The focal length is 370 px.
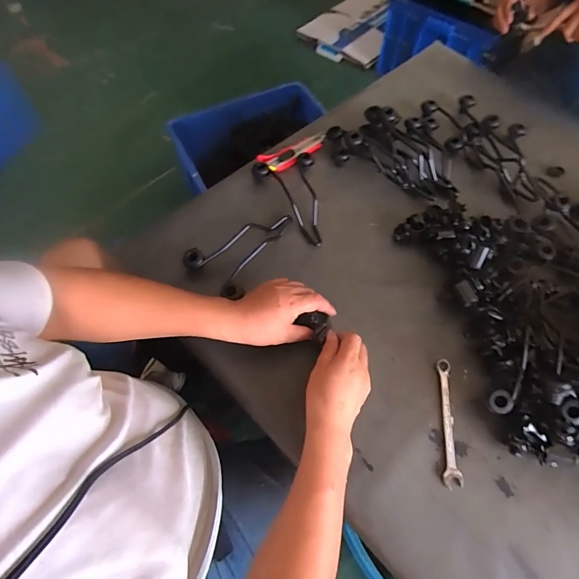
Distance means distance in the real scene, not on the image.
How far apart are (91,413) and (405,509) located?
378 mm

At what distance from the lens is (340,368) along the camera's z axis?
0.469 meters

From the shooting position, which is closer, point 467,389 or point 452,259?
point 467,389

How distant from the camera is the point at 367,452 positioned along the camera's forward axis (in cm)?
49.2

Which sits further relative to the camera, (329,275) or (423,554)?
(329,275)

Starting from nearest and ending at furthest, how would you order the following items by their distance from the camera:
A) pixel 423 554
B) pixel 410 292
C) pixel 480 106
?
pixel 423 554, pixel 410 292, pixel 480 106

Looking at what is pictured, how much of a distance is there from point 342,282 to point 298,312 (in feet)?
0.496

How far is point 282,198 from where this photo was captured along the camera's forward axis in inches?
26.62

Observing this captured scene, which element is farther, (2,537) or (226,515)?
(226,515)

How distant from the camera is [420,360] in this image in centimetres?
55.7

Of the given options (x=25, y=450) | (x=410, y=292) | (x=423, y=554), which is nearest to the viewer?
(x=25, y=450)

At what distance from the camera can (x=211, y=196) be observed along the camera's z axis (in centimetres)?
69.1

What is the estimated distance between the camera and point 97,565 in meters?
0.240

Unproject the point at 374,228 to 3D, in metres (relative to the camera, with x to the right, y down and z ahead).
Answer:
(0.152, -0.109, 0.671)

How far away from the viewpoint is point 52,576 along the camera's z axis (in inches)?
8.43

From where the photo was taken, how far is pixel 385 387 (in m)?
0.528

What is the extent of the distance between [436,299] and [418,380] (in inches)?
5.76

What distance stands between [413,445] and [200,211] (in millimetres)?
508

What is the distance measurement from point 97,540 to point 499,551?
0.450m

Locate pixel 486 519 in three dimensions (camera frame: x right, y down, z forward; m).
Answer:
(0.244, 0.285, 0.463)

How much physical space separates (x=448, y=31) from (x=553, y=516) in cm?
191.5

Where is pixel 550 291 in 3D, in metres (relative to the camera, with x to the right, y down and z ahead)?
(0.396, 0.003, 0.569)

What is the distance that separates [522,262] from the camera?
0.605 m
